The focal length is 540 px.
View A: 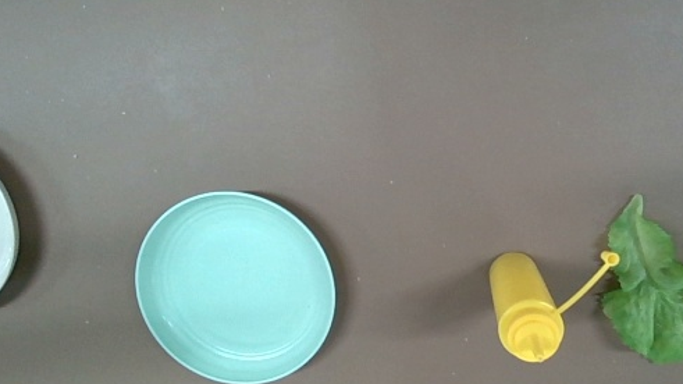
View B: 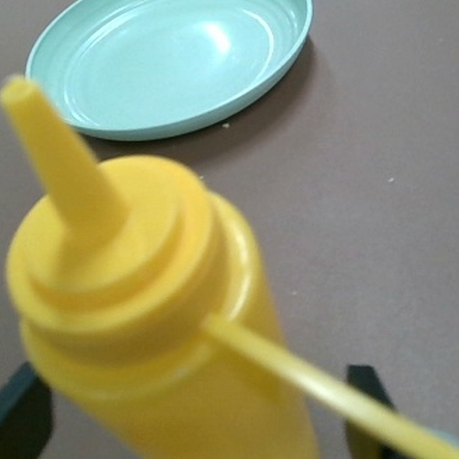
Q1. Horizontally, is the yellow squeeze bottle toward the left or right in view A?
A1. right

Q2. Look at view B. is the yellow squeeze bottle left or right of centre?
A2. left

